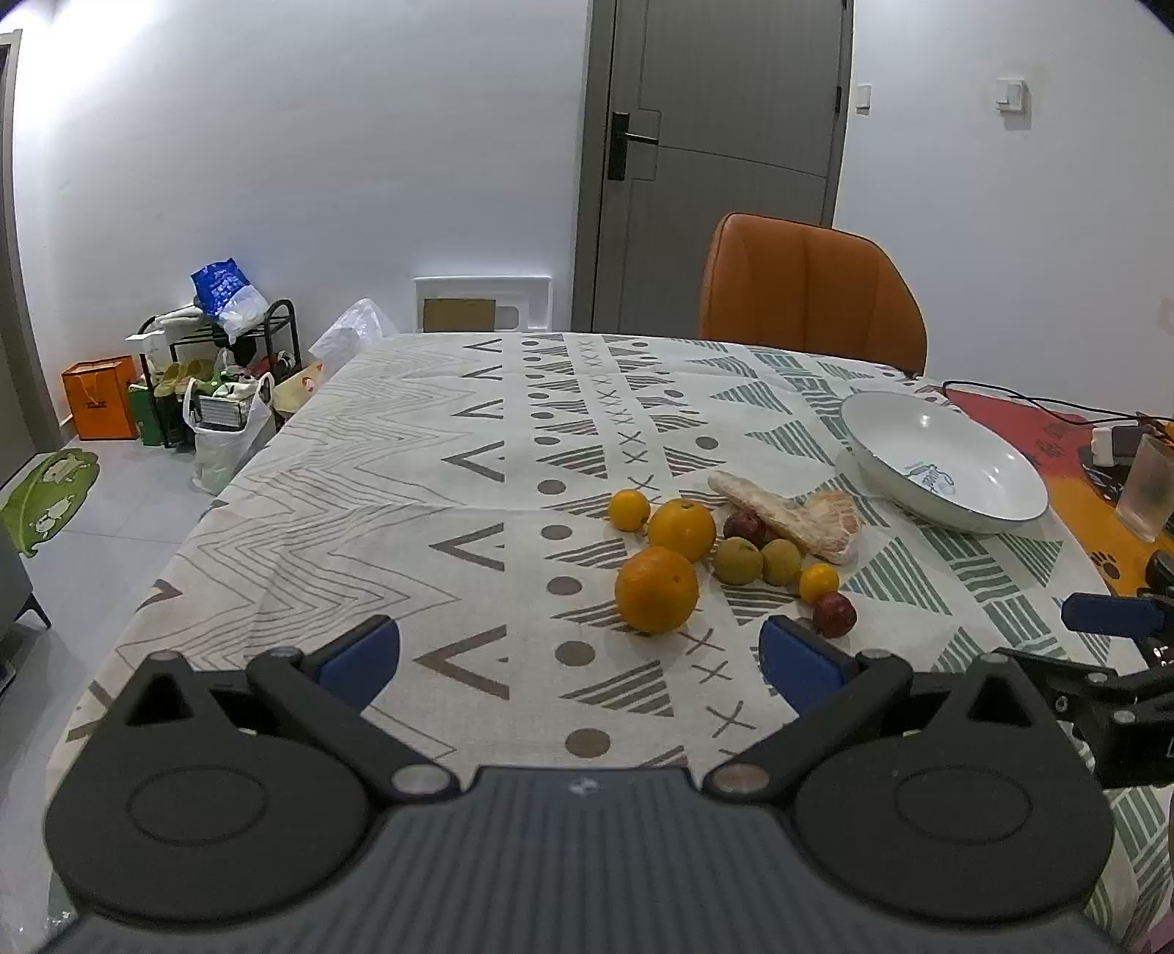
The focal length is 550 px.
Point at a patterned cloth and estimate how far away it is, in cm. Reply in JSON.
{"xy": [438, 492], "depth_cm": 34.6}
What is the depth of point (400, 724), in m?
0.206
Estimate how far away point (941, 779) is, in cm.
5.1
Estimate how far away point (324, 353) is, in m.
1.539
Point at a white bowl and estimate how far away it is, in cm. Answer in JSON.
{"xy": [931, 459], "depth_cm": 43.0}
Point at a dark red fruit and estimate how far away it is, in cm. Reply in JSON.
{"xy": [743, 525], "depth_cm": 31.3}
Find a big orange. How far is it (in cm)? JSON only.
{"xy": [658, 581], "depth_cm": 24.9}
